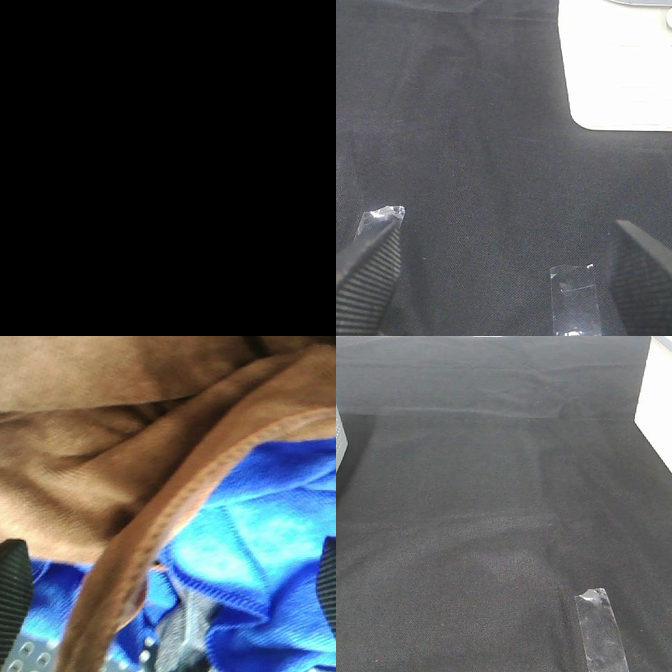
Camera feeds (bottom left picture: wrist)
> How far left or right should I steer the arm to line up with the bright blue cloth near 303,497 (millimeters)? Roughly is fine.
50 to the right
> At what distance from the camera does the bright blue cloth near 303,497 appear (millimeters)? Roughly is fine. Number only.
151
